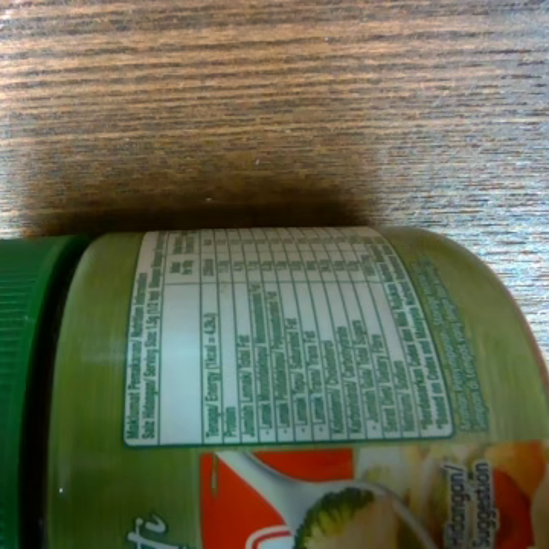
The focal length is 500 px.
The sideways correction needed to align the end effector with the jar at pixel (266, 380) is 0.7 centimeters to the right.
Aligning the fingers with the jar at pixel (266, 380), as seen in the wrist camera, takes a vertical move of 3.1 centimeters up.
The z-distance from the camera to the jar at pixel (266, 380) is 6.5 centimeters.
